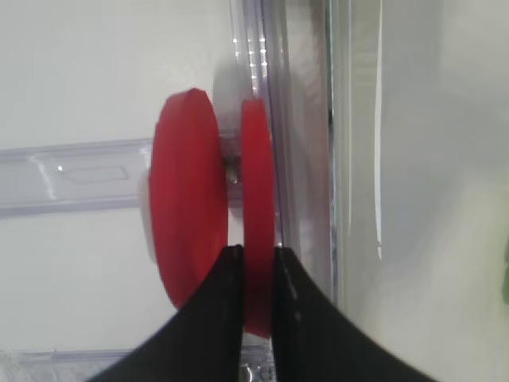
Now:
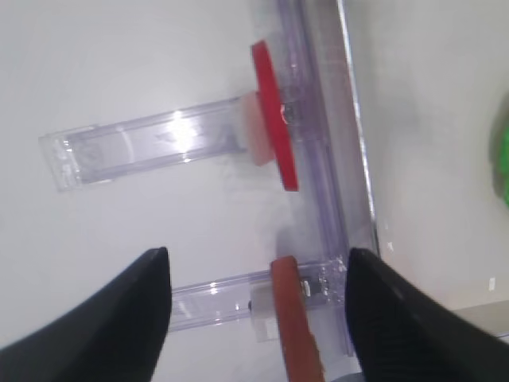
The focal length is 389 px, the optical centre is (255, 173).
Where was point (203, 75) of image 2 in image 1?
[125, 100]
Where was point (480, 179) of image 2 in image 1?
[490, 283]
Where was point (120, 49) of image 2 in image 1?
[7, 50]
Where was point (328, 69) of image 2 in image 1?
[302, 116]
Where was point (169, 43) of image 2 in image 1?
[76, 50]
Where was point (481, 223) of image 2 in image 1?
[480, 333]
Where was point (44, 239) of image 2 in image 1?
out of view
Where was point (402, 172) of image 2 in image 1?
[387, 260]
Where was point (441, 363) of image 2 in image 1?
on the gripper
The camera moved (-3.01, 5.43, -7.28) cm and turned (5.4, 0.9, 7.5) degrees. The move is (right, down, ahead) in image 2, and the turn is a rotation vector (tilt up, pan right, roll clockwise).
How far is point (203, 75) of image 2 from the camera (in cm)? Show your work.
Same point in image 1: (125, 100)
Lens distortion: small
Without the rotation = (125, 100) rotated by (-5.4, -0.9, -7.5) degrees = (114, 155)
Parallax in x = 114 − 203 = -89 px
Pixels from centre = 114 − 255 = -141 px
Depth = (focal length × move right − pixels from centre × move ahead) / parallax = (389 × (-3.01) − (-141) × (-7.28)) / (-89) = (-1170.89 − 1026.48) / (-89) = -2197.37 / (-89) = 24.7 cm
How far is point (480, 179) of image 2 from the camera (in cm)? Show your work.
Same point in image 1: (490, 283)
Lens distortion: small
Without the rotation = (490, 283) rotated by (-5.4, -0.9, -7.5) degrees = (503, 290)
Parallax in y = 290 − 179 = 111 px
Pixels from centre = 290 − 173 = 117 px
Depth = (focal length × move down − pixels from centre × move ahead) / parallax = (389 × 5.43 − 117 × (-7.28)) / 111 = (2112.27 − (-851.76)) / 111 = 2964.03 / 111 = 26.7 cm
